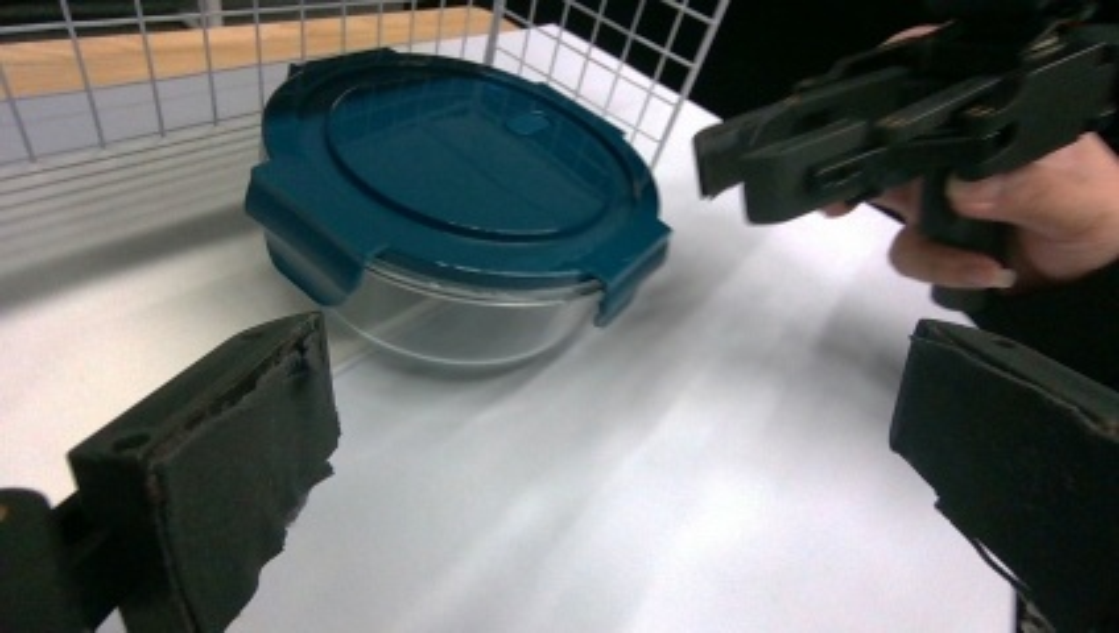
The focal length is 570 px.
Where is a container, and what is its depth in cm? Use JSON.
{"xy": [455, 170], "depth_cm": 20.6}
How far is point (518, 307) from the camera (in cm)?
18.2
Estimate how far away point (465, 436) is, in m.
0.221
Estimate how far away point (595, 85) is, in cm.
50.5
